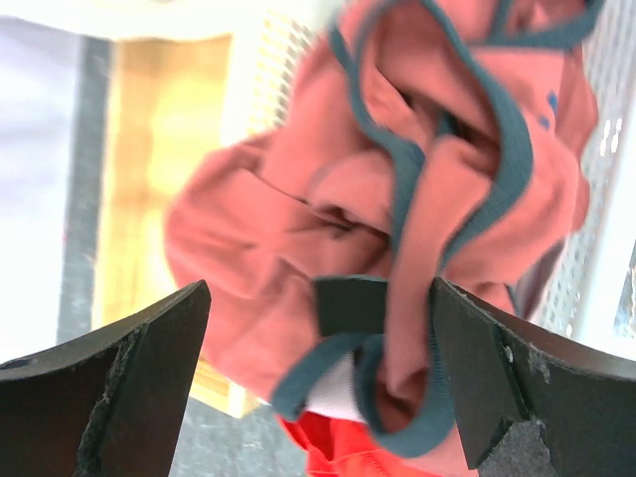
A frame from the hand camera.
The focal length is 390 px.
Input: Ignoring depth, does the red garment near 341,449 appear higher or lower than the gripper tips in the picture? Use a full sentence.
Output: In the picture, the red garment near 341,449 appears lower than the gripper tips.
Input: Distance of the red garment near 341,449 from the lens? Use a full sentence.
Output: The depth of the red garment near 341,449 is 23 centimeters.
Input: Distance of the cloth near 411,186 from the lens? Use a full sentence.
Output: The depth of the cloth near 411,186 is 17 centimeters.
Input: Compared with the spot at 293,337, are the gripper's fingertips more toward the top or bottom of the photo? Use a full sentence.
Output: The gripper's fingertips are nearer the top of the photo than the spot at 293,337.
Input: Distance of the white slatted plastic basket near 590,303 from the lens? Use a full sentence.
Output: The depth of the white slatted plastic basket near 590,303 is 20 centimeters.
